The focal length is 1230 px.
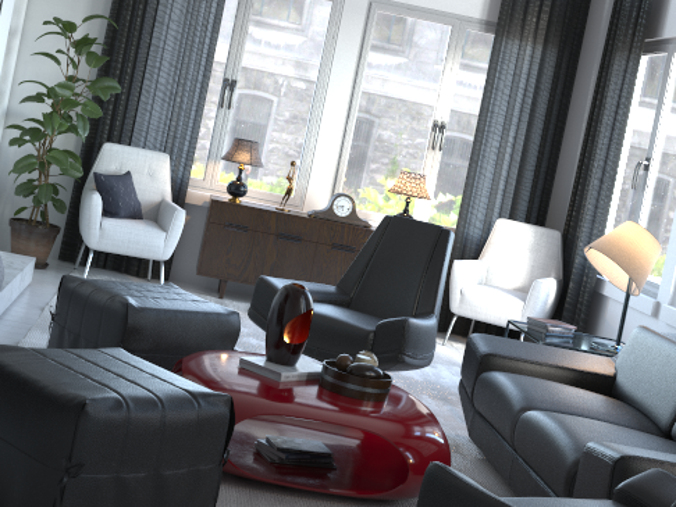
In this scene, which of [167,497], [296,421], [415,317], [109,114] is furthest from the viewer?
[109,114]

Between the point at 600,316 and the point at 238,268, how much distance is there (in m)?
2.21

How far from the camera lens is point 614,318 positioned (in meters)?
7.34

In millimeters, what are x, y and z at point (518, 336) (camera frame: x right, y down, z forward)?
(1189, 545, 8320)

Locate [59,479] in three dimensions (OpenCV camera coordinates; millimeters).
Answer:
(-709, 574, 3156)

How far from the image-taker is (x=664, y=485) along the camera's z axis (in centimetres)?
330

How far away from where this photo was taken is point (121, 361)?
3658 millimetres

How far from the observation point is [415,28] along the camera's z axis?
8.11m

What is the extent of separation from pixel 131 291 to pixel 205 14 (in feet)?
10.8

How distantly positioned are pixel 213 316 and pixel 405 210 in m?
3.11

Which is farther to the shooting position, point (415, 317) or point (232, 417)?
point (415, 317)

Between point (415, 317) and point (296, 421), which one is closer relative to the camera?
point (296, 421)

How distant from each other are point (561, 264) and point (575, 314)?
0.40 m

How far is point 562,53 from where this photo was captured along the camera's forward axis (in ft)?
26.6

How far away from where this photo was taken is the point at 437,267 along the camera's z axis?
5.87 metres

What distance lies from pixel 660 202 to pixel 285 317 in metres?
3.54

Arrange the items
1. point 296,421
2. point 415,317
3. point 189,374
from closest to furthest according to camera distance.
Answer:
point 189,374 < point 296,421 < point 415,317

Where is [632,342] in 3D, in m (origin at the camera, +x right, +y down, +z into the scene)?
(1.20, 0.36, 5.17)

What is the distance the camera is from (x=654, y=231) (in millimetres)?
7124

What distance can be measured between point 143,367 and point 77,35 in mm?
4681

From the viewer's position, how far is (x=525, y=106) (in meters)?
8.11

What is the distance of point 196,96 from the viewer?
7.88m

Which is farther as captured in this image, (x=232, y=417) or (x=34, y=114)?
(x=34, y=114)
